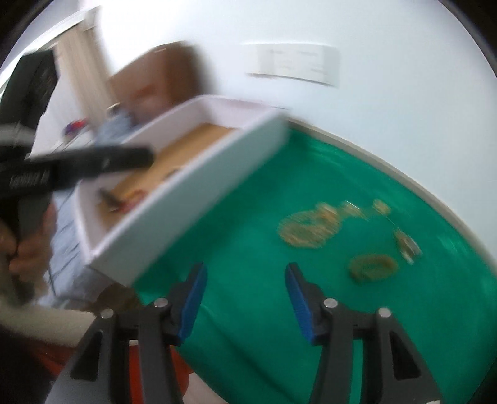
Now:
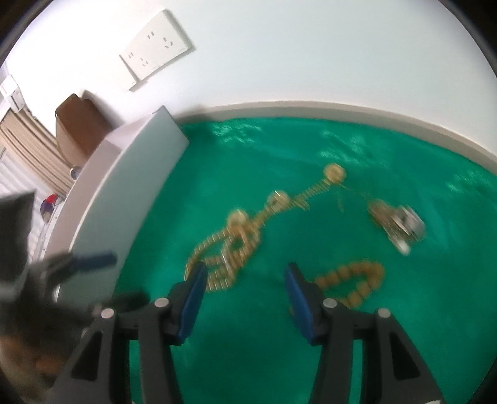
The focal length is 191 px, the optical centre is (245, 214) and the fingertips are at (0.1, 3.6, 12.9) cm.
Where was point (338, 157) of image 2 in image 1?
[384, 197]
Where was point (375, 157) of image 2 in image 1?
[403, 206]
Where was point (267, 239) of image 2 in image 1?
[342, 227]
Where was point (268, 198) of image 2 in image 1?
[341, 203]
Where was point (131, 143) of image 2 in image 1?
[252, 124]
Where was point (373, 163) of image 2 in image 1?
[401, 208]
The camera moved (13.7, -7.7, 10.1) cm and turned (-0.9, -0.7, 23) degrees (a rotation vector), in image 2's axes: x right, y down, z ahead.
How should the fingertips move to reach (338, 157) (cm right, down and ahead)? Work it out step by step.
In image 1: (384, 197)
Lens distortion: too large to triangulate
Estimated depth ~ 19.9 cm
Right of the camera ~ 11.0 cm
Down from the camera ~ -6.8 cm
Offset = (right, down, depth) - fingertips = (11.0, -6.8, 19.9) - (0.1, 3.6, 12.9) = (10.9, -10.4, 7.0) cm
Between the fingers? no
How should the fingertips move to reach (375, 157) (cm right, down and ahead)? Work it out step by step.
In image 1: (403, 206)
Lens distortion: too large to triangulate
Estimated depth ~ 17.3 cm
Right of the camera ~ 14.8 cm
Down from the camera ~ -6.6 cm
Offset = (right, down, depth) - fingertips = (14.8, -6.6, 17.3) - (0.1, 3.6, 12.9) = (14.7, -10.2, 4.4) cm
Between the fingers? no
